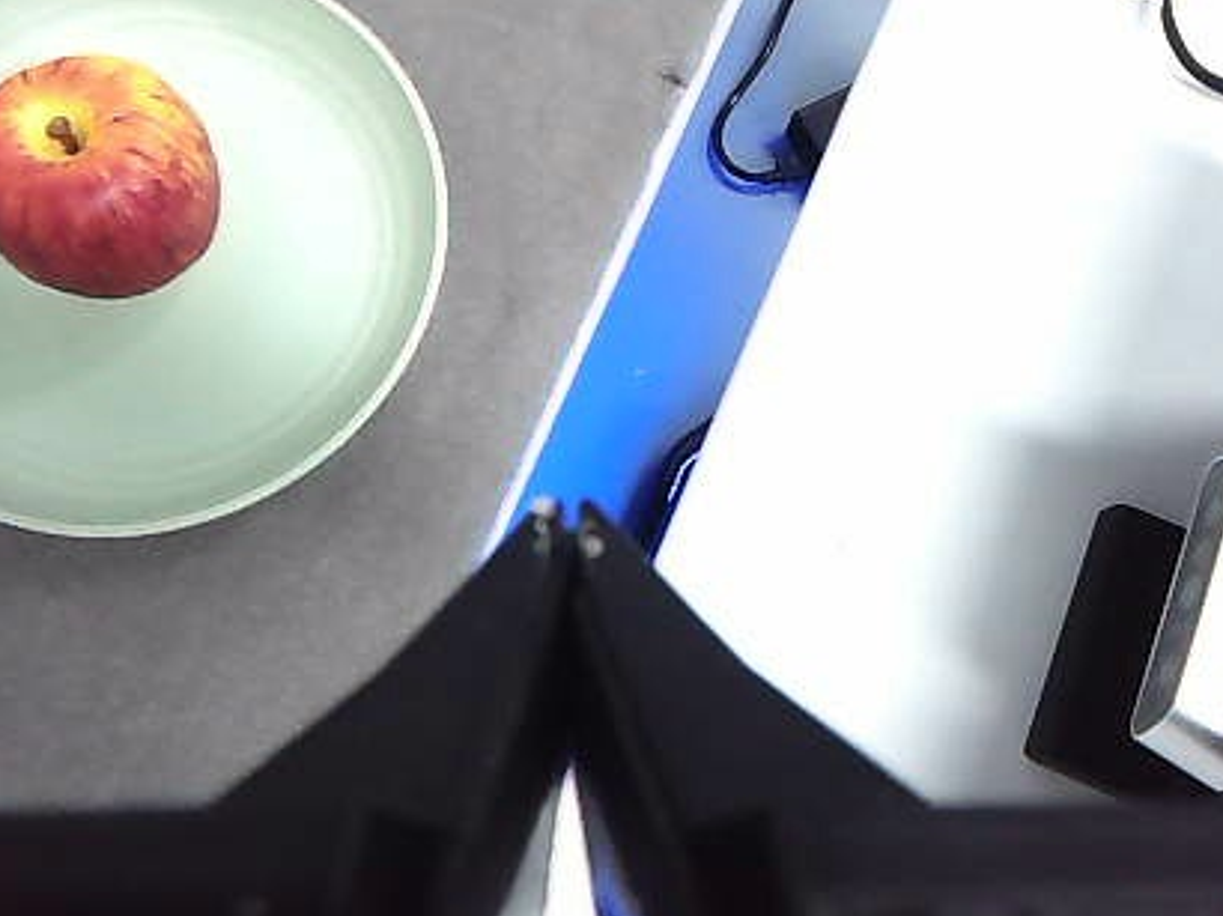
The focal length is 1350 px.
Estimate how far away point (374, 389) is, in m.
0.43
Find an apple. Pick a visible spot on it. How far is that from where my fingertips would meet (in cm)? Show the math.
Where the fingertips would meet: at (563, 547), depth ≈ 13.3 cm
Apple: at (87, 168), depth ≈ 37.4 cm
Ahead = object depth - fingertip depth = 37.4 - 13.3 = 24.1 cm
Right of the fingertips ≈ -13.1 cm
Down from the fingertips ≈ -5.6 cm
Straight-line distance = √(ahead² + right² + down²) = √(24.1² + (-13.1)² + (-5.6)²) = 28.0 cm
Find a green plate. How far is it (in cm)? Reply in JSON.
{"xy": [61, 413], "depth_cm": 43.5}
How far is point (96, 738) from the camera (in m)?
0.41
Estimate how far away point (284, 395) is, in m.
0.44
